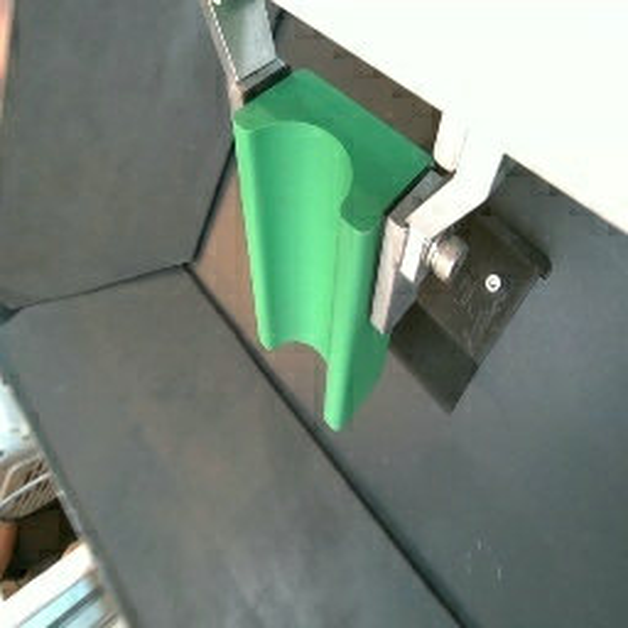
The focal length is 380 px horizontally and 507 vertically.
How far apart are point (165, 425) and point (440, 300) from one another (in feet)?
0.93

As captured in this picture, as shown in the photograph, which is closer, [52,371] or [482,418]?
[482,418]

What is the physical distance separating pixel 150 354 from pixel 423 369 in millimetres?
292

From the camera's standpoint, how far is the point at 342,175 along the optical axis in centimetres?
13.0

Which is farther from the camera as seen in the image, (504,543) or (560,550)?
(504,543)

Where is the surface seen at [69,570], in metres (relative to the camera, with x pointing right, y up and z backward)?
(-0.244, -0.198, -0.390)

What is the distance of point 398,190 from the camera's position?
112mm

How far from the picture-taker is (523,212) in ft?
0.92

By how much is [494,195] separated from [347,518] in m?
0.25

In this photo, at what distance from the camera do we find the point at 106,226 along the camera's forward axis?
425mm

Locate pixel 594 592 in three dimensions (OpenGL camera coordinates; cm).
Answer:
(21.3, -15.5, -28.2)

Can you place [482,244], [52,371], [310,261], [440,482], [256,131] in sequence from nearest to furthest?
[256,131] < [310,261] < [482,244] < [440,482] < [52,371]

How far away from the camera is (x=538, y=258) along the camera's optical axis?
23.5 cm

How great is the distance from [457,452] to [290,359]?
6.81 inches

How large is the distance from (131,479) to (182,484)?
52 millimetres

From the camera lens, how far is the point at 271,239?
0.16 m

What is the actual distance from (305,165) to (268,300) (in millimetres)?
55

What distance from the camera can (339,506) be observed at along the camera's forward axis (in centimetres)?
36.4

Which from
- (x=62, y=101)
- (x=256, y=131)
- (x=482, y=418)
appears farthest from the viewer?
(x=62, y=101)

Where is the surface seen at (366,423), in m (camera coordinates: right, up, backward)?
(0.057, -0.078, -0.364)

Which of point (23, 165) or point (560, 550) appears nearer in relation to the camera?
point (560, 550)

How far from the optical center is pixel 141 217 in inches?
16.70

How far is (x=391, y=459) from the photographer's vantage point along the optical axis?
1.165 ft
